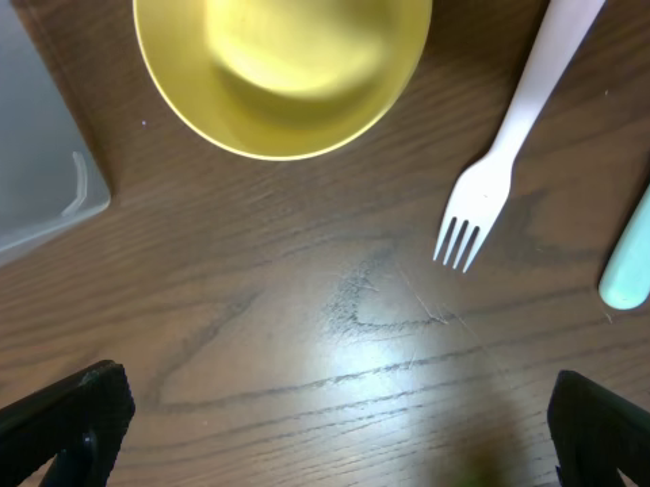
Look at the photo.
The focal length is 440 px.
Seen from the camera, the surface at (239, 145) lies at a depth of 18.9 centimeters.
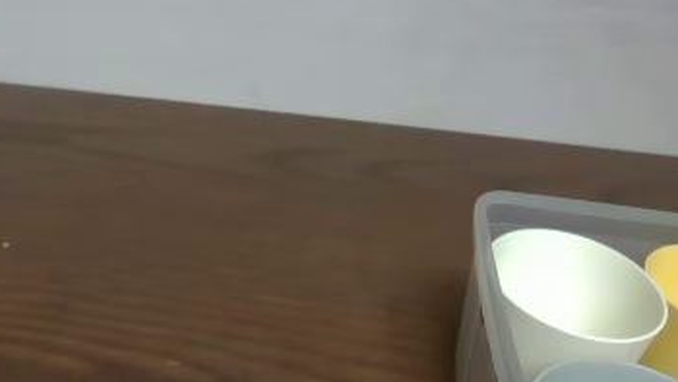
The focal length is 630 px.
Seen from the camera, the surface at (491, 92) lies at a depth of 60.1 centimeters.
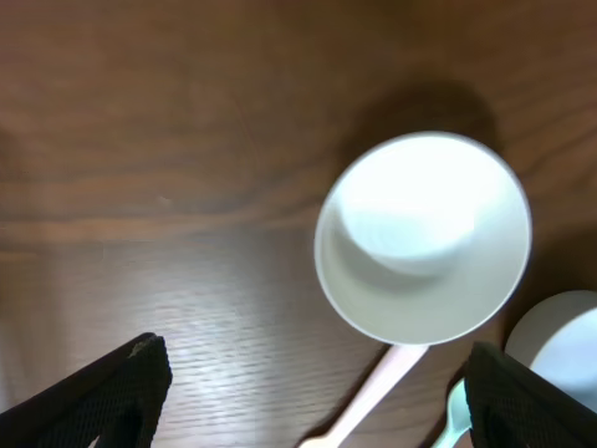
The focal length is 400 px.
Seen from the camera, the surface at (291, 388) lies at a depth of 28.7 centimeters.
